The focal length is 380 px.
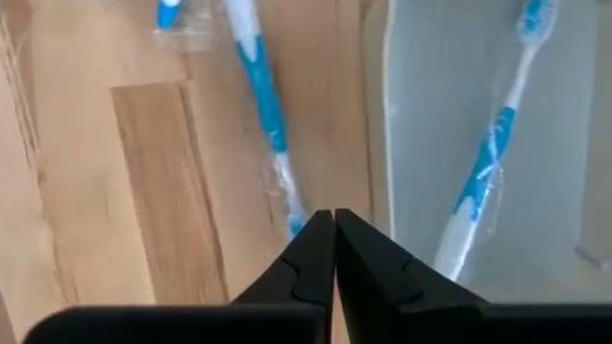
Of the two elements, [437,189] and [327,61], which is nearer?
[327,61]

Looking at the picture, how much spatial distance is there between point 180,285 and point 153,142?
8.7 centimetres

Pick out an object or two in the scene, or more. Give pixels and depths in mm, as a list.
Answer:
- blue toothbrush (495, 146): 194 mm

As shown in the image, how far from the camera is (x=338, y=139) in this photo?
8.15 inches

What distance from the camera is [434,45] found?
195 millimetres

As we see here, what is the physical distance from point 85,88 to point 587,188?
28.4cm

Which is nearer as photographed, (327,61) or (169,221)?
(327,61)

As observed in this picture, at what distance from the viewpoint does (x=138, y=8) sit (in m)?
0.180

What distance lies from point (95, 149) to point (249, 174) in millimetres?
82

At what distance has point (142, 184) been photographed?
207mm

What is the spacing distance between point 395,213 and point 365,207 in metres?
0.017

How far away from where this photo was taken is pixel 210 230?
8.58 inches

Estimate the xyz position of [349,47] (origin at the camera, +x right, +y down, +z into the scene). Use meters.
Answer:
(0.022, -0.064, 0.193)

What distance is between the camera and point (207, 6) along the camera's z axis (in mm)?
183

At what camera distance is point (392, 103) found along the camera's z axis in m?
0.202

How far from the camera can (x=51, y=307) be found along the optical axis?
224 mm

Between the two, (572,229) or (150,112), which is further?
(572,229)

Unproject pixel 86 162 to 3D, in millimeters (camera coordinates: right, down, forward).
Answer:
(-118, -5, 201)
